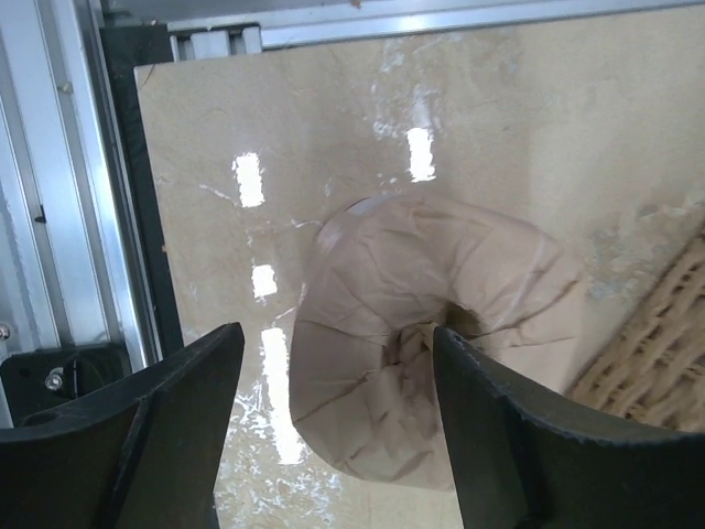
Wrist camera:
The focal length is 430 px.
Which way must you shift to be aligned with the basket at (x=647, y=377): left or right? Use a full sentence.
In this image, the basket at (x=647, y=377) sits on the gripper's right.
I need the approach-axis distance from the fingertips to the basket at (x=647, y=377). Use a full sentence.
Along the gripper's pointing direction, the basket at (x=647, y=377) lies ahead of the fingertips by 2.4 cm.
